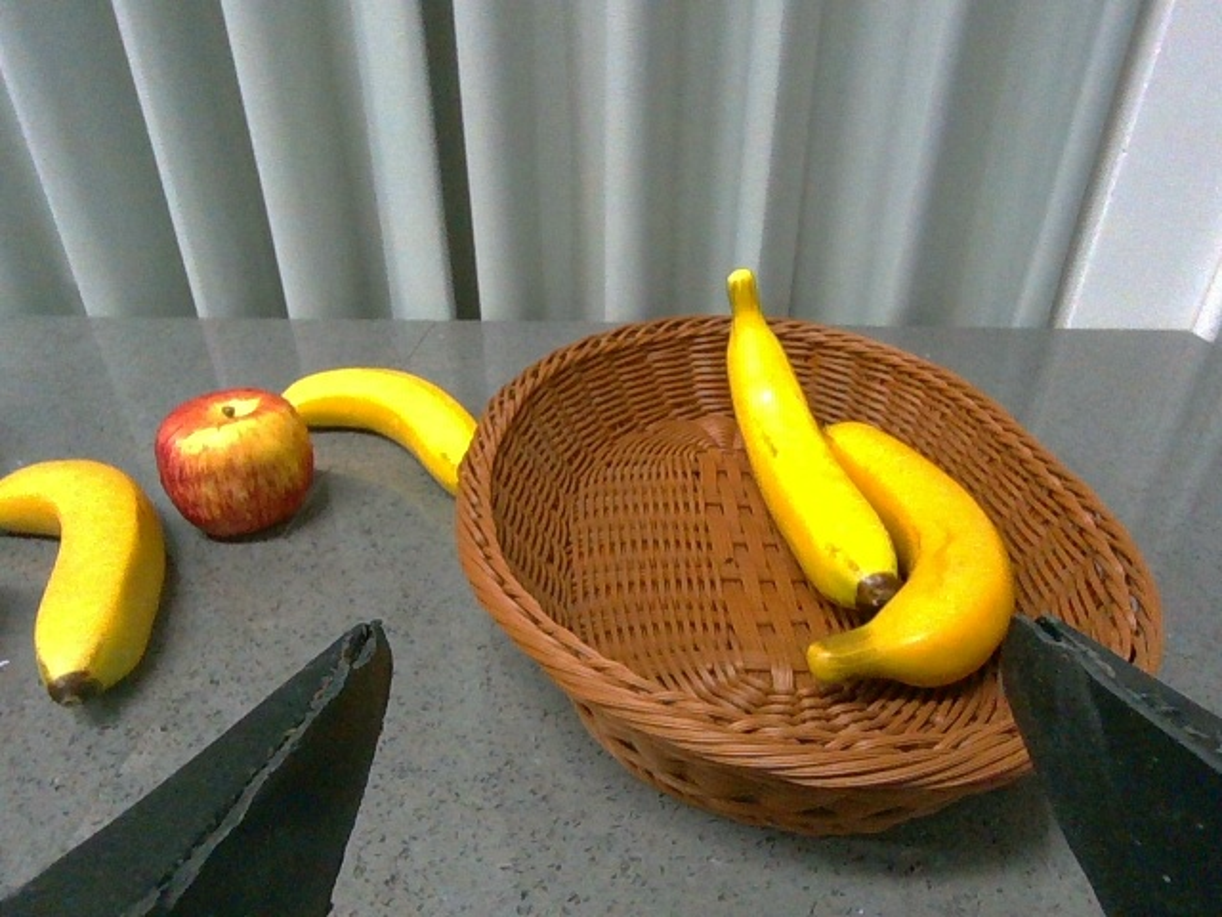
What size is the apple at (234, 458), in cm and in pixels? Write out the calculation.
Real span ~ 7.2 cm
Edges: (218, 392), (253, 532)
Apparent span = sqrt((253 - 218)**2 + (532 - 392)**2) = 144 px
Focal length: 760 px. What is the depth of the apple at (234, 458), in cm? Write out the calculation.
Depth = focal length * real span / apparent span = 760 * 7.2 / 144 = 38.0 cm
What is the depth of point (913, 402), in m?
0.41
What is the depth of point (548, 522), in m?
0.35
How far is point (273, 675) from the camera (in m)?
0.30
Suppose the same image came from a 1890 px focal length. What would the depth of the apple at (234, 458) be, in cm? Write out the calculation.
Depth = focal length * real span / apparent span = 1890 * 7.2 / 144 = 94.5 cm
